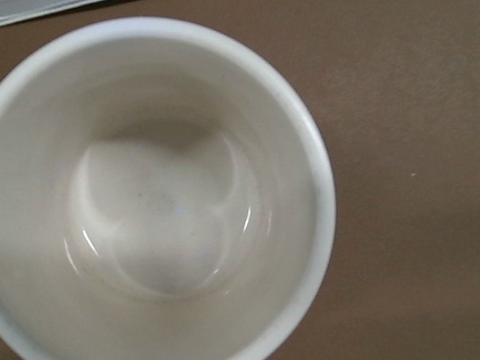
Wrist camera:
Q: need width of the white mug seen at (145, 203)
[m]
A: Close to 0.093 metres.
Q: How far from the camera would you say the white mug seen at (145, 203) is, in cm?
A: Roughly 18.8 centimetres from the viewpoint.
